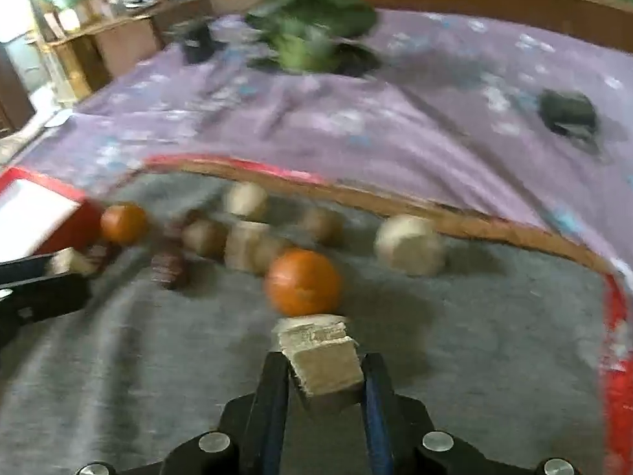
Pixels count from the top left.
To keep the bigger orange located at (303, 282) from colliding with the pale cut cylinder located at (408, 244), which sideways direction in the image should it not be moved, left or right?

right

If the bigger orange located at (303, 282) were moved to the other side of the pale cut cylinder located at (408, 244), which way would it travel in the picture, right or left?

right

